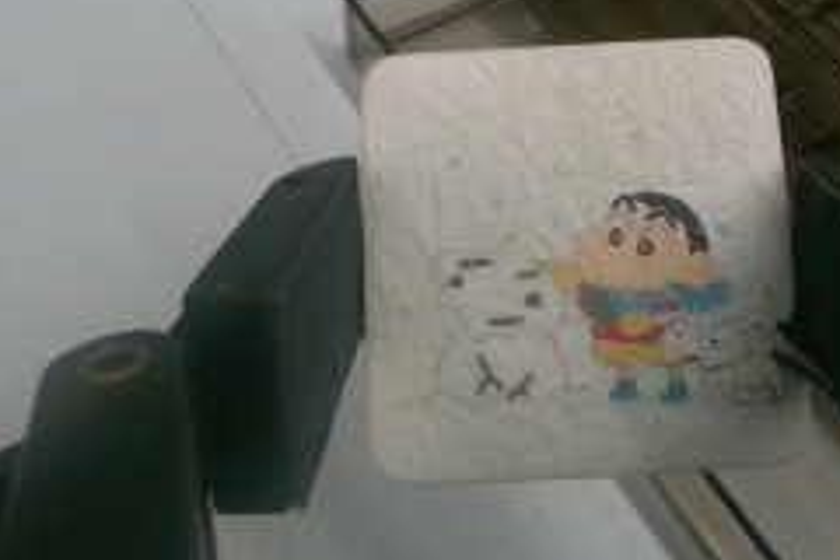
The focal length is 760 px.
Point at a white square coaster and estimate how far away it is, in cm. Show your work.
Position in the image: (575, 201)
Edges: (567, 46), (592, 472)
Size in the image = √((592 - 567)² + (472 - 46)²) = 427 px
Real size ≈ 4.9 cm
Distance = focal length · real size / size in the image = 760 · 4.9 / 427 = 8.7 cm
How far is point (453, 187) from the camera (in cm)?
8.9
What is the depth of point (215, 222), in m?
0.21
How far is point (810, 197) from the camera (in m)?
0.09
